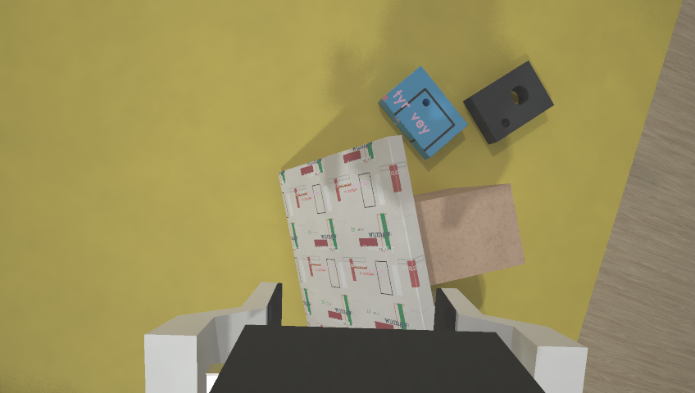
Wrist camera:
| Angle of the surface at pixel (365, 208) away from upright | 30 deg |
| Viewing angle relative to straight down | 7 deg |
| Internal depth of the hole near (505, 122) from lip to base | 0.4 centimetres |
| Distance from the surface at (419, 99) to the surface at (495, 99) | 6.4 centimetres |
